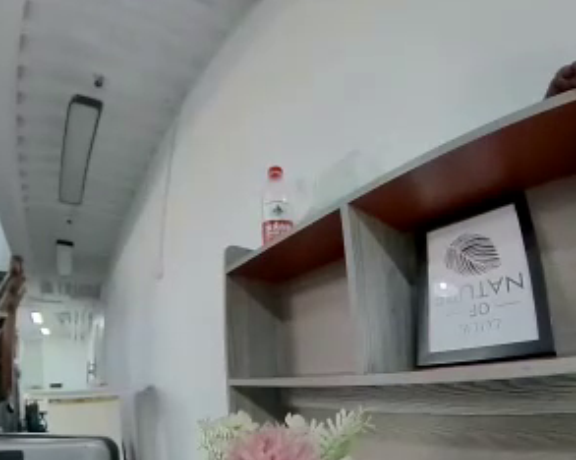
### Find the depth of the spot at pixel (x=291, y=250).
19.2 inches.

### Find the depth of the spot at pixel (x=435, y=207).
14.3 inches.

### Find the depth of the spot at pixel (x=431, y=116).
17.8 inches.

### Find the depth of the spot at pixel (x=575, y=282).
9.3 inches.

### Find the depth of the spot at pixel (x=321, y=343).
20.0 inches.

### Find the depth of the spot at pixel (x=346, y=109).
24.4 inches.

